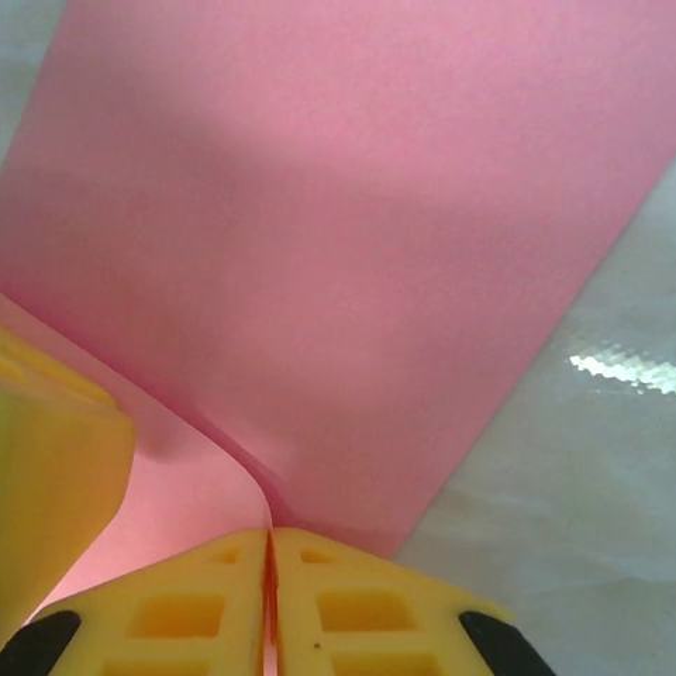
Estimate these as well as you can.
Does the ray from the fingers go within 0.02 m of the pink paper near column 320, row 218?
Nope.
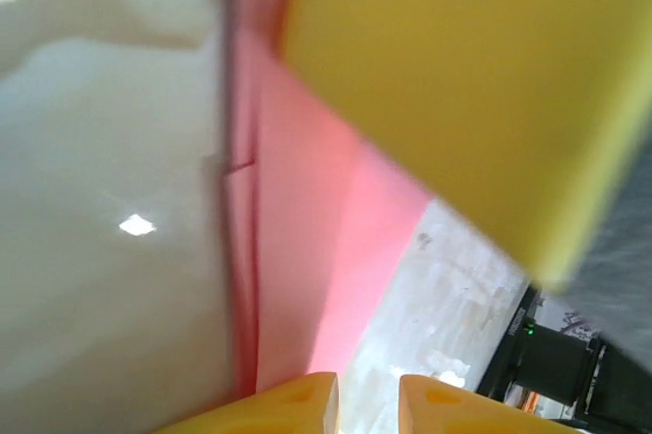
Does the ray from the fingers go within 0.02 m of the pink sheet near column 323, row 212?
Nope.
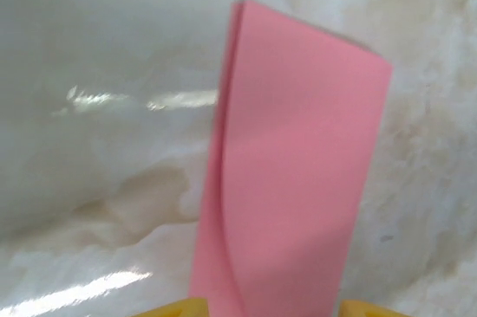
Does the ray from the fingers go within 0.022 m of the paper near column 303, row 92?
Nope.
